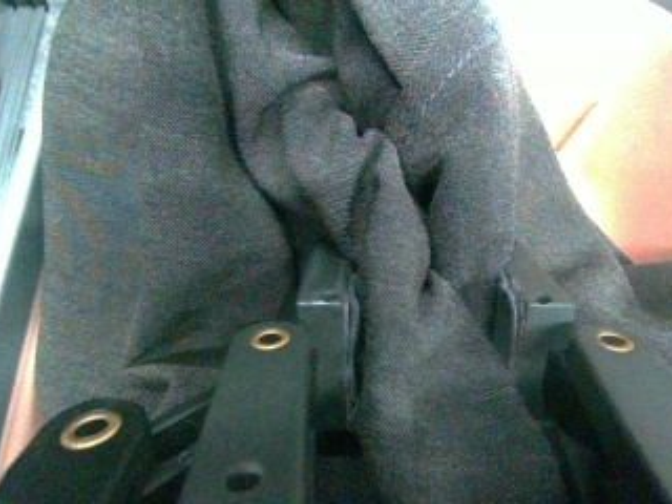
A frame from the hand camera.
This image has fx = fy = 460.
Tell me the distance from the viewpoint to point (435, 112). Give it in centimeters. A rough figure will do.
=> 8 centimeters.
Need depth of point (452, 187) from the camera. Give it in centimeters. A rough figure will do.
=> 8 centimeters.
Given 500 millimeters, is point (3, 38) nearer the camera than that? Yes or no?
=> No.
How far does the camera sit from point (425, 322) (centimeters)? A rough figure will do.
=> 8 centimeters.
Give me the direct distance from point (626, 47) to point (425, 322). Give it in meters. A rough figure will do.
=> 0.15 meters.
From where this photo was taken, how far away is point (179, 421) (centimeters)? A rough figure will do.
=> 7 centimeters.
